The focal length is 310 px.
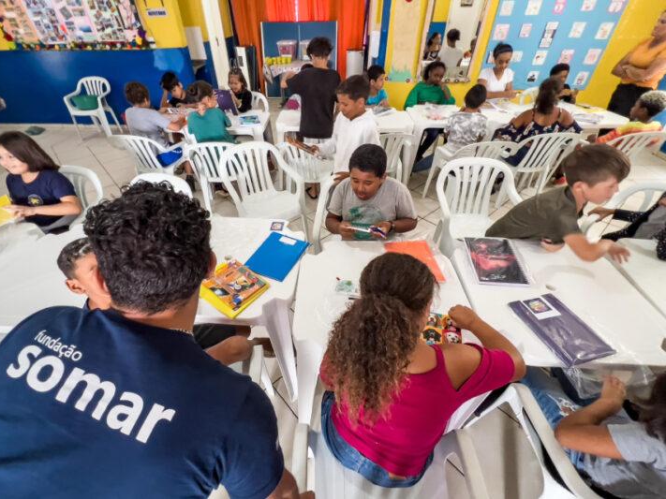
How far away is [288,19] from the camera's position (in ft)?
19.6

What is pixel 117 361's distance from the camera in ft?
2.10

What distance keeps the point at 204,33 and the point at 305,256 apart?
5.77 metres

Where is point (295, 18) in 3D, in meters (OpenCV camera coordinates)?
(-0.74, -4.49, 5.97)

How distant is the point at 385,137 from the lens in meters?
3.18

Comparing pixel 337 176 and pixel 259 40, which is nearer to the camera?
pixel 337 176

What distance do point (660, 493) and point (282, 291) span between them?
1337 mm

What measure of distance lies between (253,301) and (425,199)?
8.93ft

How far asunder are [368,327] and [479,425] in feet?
4.51

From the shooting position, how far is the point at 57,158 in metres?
4.33

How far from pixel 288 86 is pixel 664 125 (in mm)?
5641

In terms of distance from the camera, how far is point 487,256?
155 centimetres

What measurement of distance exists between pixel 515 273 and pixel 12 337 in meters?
1.78

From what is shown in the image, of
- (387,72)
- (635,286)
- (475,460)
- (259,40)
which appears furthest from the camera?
(259,40)

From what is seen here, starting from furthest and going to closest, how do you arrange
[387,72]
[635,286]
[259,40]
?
[259,40] > [387,72] > [635,286]

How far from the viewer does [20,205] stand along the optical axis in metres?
1.87

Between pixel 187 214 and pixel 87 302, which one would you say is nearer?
pixel 187 214

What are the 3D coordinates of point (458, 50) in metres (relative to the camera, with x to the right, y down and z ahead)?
(1.95, -3.13, 4.92)

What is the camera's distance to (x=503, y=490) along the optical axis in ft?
4.89

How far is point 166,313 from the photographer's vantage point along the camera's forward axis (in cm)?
78

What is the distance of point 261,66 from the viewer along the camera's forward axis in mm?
6506

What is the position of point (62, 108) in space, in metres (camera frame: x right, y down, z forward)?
(-4.66, -2.43, 5.13)

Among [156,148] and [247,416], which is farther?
[156,148]
